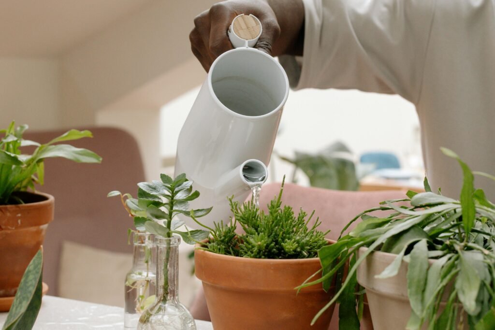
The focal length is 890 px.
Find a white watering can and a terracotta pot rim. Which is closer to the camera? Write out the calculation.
White watering can: pixel (233, 123), depth ≈ 109.0 cm
Terracotta pot rim: pixel (257, 259), depth ≈ 98.0 cm
Compare the depths: 98.0 < 109.0
Closer: terracotta pot rim
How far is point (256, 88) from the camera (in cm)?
119.0
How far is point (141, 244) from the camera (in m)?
1.20
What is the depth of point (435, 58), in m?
1.62
